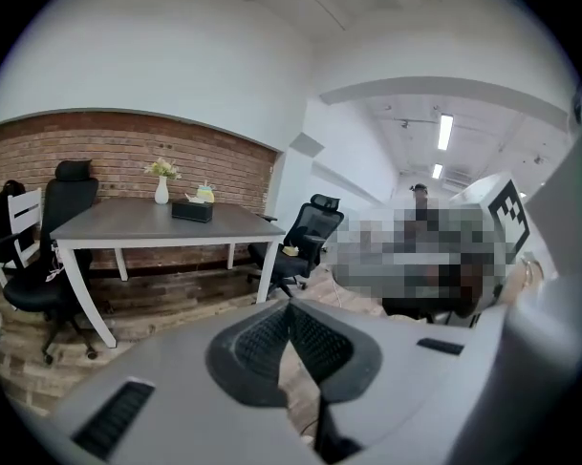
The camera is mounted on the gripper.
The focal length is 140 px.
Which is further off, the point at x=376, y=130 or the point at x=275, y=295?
The point at x=376, y=130
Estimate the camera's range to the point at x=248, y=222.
About 92 centimeters
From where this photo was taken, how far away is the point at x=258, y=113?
About 109 centimeters
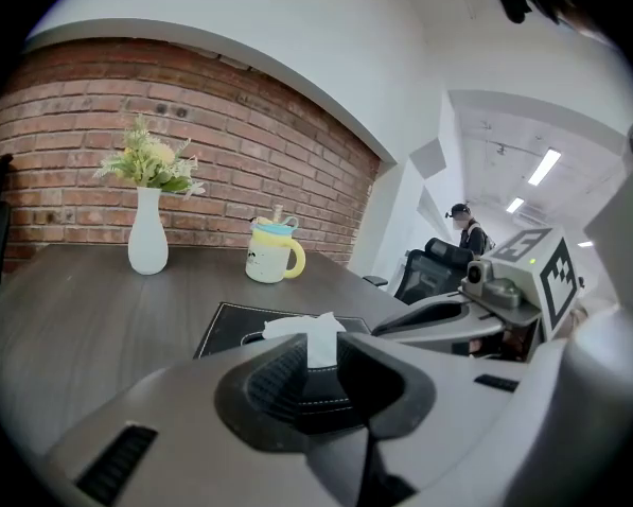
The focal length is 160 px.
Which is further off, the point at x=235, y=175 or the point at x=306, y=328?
The point at x=235, y=175
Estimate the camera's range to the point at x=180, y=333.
About 20 centimeters
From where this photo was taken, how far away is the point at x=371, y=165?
About 94 centimeters
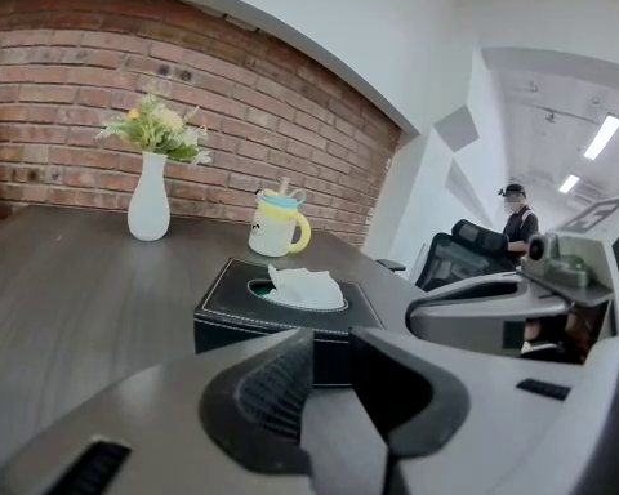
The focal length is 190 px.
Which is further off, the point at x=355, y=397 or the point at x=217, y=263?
The point at x=217, y=263
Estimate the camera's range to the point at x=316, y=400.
About 20 centimeters
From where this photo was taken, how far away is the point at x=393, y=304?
About 45 centimeters
